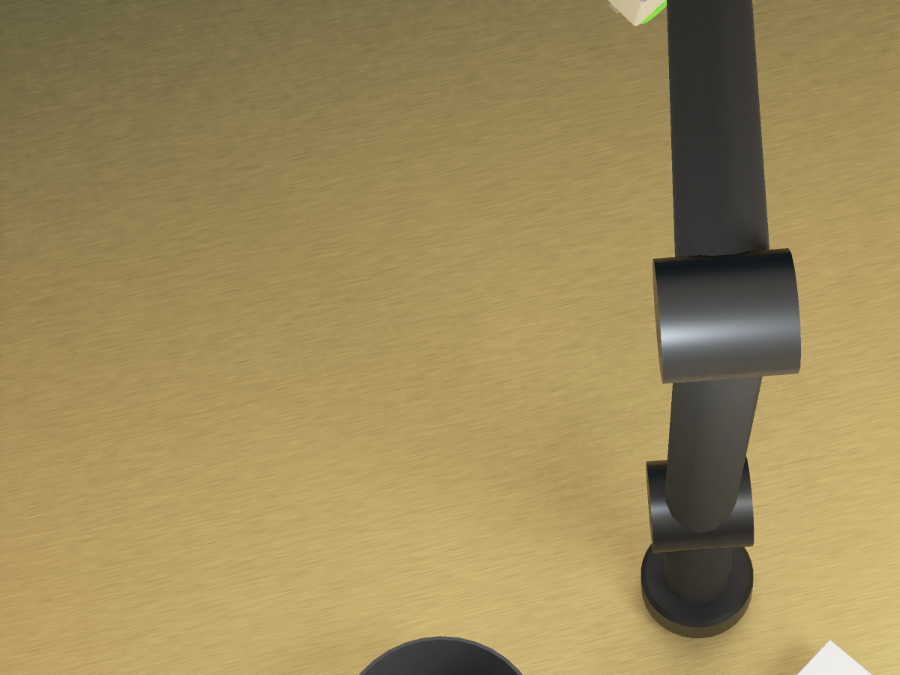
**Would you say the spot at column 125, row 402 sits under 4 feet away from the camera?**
No.

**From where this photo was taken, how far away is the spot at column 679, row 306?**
Roughly 4.3 feet.

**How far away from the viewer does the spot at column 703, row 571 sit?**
Roughly 6.2 feet.

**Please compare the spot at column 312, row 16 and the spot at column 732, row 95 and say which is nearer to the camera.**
The spot at column 732, row 95.

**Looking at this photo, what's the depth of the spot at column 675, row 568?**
Roughly 6.3 feet.

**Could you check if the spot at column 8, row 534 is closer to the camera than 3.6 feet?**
No.

